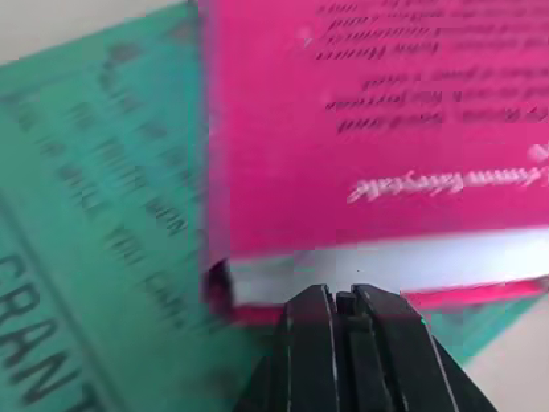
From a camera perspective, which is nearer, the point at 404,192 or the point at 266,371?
the point at 266,371

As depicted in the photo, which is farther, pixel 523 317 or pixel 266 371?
pixel 523 317

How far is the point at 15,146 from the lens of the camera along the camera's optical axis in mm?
139

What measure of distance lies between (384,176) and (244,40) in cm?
5.3

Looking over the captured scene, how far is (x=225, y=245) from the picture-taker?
98mm

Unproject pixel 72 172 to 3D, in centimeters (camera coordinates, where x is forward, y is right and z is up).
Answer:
(13.3, -5.1, 0.8)

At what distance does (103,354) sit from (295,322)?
0.048 metres

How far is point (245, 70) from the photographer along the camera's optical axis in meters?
0.124

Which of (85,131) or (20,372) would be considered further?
(85,131)

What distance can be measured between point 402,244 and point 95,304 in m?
0.064

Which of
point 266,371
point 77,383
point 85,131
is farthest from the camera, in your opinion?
point 85,131

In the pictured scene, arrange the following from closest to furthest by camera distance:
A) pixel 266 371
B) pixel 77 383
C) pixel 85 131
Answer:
1. pixel 266 371
2. pixel 77 383
3. pixel 85 131

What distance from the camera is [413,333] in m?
0.070

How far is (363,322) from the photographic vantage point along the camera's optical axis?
7.3 centimetres

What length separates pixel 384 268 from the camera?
4.06 inches

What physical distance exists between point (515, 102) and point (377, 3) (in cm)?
4.4

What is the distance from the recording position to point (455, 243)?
0.098 meters

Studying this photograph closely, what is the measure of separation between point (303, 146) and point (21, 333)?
0.069 metres

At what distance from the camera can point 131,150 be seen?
139 mm

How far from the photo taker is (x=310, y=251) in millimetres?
95

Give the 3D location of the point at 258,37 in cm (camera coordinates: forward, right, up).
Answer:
(13.0, -0.4, 4.1)

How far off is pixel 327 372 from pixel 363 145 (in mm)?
57

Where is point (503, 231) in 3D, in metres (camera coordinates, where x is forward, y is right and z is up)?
(0.098, 0.044, -0.005)
